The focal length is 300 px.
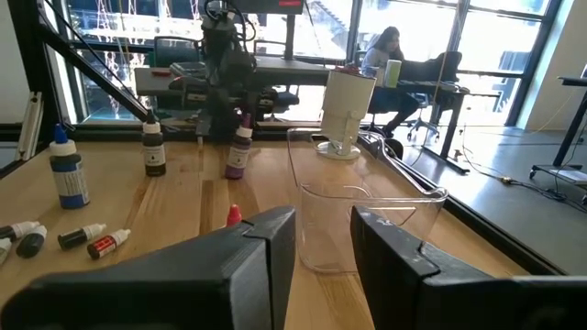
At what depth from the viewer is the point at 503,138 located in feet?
13.72

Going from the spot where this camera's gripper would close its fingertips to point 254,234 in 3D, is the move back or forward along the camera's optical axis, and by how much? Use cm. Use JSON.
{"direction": "back", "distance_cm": 3.5}

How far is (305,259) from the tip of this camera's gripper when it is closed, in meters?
0.28

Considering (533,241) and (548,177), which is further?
(548,177)

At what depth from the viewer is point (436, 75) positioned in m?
2.82

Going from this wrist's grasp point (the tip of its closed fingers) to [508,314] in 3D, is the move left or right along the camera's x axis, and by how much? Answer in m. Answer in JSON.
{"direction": "right", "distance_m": 0.016}

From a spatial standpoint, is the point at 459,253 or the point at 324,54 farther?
the point at 324,54

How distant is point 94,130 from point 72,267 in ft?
1.53

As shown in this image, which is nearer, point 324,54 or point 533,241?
point 533,241

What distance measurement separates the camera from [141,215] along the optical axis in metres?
0.42

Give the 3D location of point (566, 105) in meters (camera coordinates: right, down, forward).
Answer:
(3.887, -0.879, 4.292)

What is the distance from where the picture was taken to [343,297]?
31.8 cm

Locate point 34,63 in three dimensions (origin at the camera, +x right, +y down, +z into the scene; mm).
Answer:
(-523, -203, 583)

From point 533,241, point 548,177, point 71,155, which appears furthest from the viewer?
point 548,177

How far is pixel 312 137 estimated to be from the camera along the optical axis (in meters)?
0.81

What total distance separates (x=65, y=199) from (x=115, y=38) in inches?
131.30

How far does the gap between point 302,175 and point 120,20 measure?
10.956 feet

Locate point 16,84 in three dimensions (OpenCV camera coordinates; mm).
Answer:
(-2735, -790, 2861)

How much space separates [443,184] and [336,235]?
258.0 centimetres

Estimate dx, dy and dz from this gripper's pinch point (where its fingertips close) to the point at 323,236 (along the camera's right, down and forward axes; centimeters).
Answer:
(2.2, 7.6, 29.3)

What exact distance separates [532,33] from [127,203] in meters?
5.47

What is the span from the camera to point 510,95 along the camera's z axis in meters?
4.42

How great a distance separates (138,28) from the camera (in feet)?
9.93

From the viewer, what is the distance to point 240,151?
54.6 cm

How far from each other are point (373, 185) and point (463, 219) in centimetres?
16.6

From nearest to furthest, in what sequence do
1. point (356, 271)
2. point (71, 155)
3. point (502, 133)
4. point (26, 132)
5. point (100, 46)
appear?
point (356, 271), point (71, 155), point (26, 132), point (100, 46), point (502, 133)

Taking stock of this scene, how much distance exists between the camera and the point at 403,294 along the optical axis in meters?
0.07
